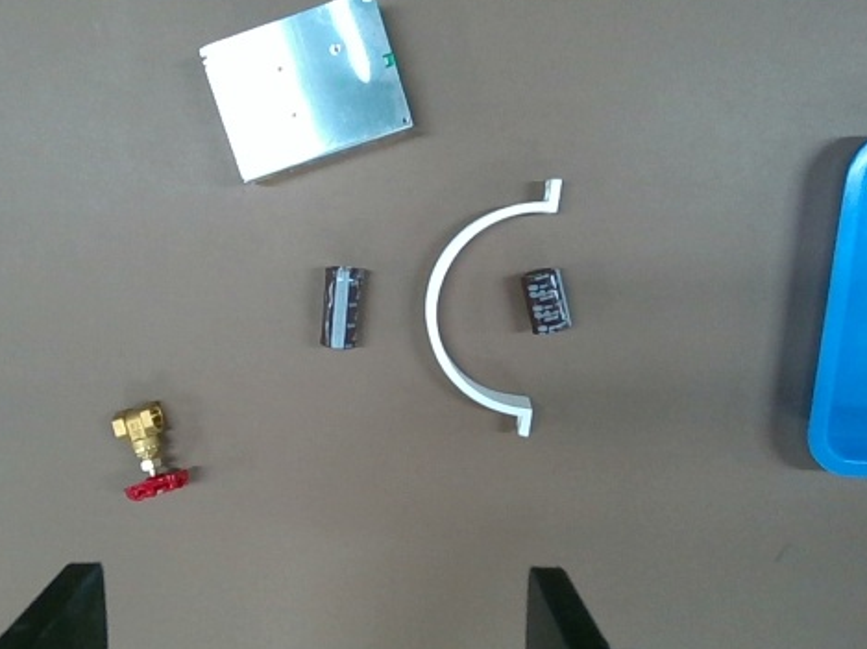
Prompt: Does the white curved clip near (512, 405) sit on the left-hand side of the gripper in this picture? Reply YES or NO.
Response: NO

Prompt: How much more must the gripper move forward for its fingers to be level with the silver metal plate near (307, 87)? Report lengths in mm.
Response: 365 mm

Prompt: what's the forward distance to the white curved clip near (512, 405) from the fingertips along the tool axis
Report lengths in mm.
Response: 398 mm

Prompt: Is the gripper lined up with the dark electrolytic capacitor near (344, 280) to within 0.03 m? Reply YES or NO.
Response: NO

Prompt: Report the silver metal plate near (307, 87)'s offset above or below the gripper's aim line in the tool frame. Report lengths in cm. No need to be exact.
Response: up by 21 cm

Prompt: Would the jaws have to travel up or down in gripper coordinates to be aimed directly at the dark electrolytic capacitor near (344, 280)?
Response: up

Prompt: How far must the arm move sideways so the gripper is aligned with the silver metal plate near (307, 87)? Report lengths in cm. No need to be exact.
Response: left by 3 cm

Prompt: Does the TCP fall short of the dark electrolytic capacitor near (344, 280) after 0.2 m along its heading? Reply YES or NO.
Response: YES

